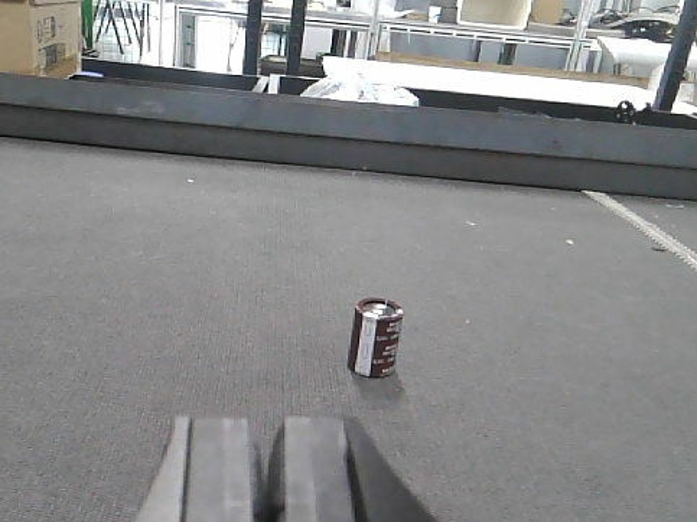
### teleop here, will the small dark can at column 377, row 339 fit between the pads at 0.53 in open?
no

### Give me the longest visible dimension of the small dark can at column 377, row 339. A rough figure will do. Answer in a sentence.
Tip to tip, the small dark can at column 377, row 339 measures about 2 in.

